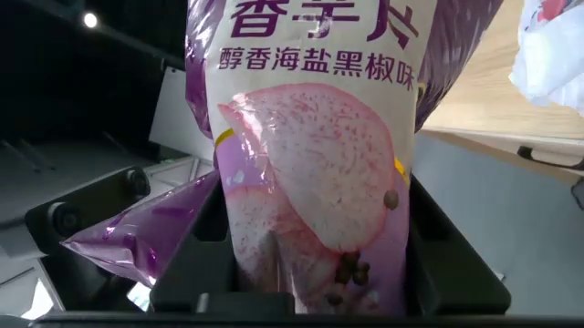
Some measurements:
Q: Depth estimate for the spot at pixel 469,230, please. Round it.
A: About 197 cm.
